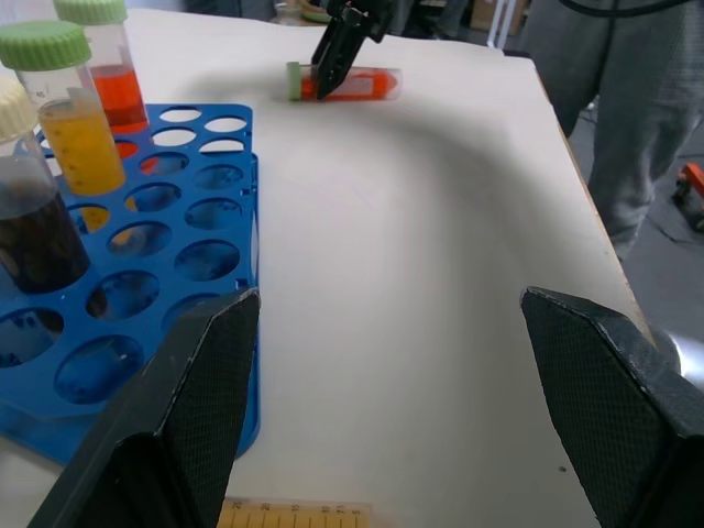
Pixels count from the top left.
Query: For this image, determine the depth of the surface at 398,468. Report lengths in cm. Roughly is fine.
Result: 17cm
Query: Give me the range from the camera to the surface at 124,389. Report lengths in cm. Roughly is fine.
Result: 6cm
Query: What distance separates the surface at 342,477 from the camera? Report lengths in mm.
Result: 167mm
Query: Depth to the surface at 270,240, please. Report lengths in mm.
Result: 270mm
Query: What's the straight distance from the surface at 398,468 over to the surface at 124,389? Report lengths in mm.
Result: 134mm
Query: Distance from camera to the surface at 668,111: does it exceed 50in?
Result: No
